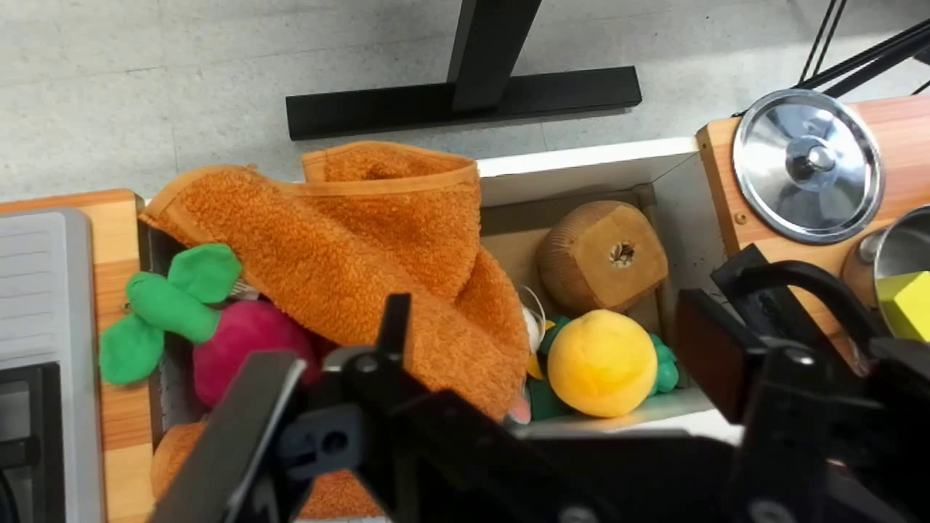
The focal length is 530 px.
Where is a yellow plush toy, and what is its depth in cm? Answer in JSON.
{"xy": [602, 363], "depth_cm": 30.7}
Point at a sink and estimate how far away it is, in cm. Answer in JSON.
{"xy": [581, 155], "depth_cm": 32.8}
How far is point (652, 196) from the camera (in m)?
0.36
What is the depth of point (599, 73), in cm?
95.0
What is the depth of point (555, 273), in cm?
33.7
